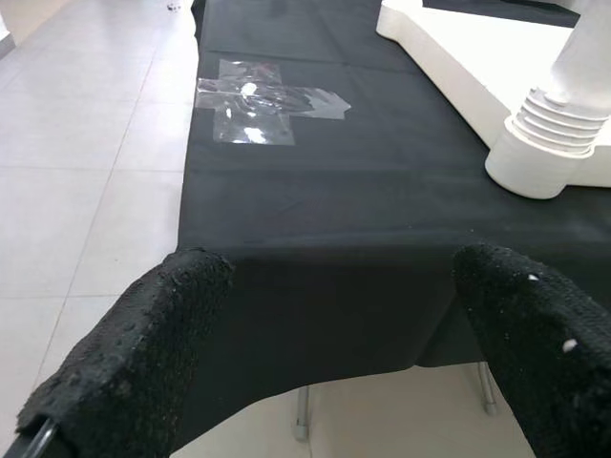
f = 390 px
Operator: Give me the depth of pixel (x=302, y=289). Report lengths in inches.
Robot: 8.5
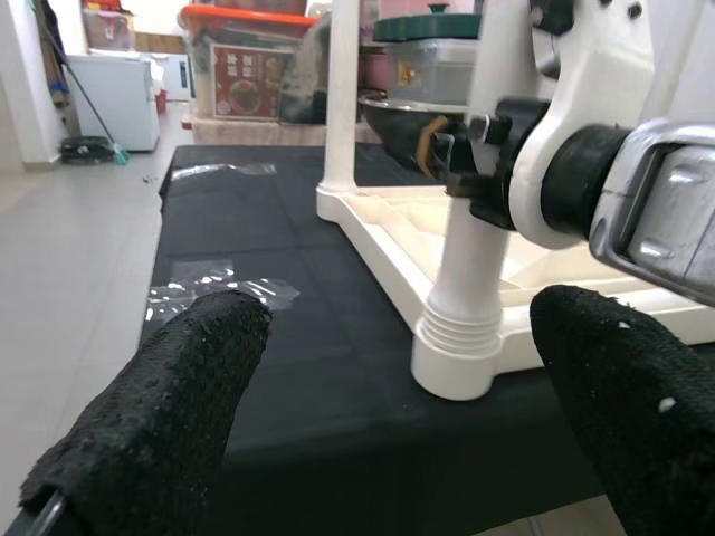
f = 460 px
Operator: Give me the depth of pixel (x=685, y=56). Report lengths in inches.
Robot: 26.0
